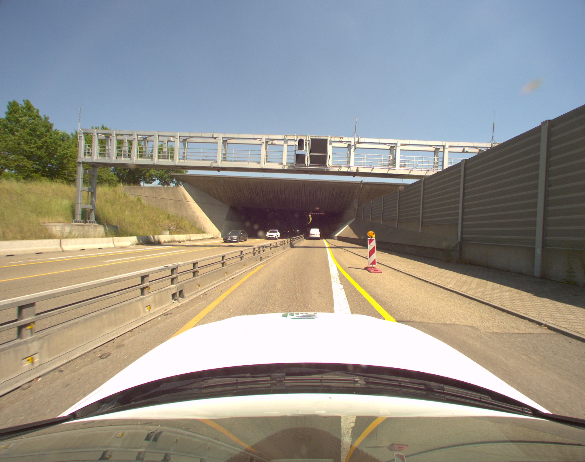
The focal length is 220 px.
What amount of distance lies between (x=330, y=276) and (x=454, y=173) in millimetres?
10345

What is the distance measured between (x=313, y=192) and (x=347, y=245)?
1397 centimetres

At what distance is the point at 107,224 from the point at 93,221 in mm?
2460

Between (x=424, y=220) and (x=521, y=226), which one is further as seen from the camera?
(x=424, y=220)

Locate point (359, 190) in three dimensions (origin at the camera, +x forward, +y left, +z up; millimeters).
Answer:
(35664, -10266, 6294)

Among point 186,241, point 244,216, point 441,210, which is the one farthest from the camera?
point 244,216

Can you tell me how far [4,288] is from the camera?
5664 mm

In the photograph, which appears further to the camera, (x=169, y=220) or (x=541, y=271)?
(x=169, y=220)

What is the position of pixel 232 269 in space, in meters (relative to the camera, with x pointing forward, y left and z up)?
(7.41, 2.16, -1.34)

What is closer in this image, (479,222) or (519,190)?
(519,190)

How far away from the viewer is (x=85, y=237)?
661 inches

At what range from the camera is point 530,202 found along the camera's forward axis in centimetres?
804

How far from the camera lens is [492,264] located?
9.43 meters

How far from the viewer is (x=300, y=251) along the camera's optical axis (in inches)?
651

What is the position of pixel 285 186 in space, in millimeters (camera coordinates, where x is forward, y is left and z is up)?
(36072, 1801, 7067)

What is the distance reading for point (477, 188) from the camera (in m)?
10.6

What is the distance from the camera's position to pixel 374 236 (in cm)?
2211

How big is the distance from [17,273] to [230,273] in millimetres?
7541

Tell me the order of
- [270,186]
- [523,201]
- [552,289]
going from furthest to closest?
1. [270,186]
2. [523,201]
3. [552,289]

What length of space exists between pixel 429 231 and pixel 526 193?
21.2 feet

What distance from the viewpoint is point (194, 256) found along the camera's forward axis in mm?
13203

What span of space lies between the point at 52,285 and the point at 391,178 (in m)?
20.2

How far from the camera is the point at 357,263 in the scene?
10.8m
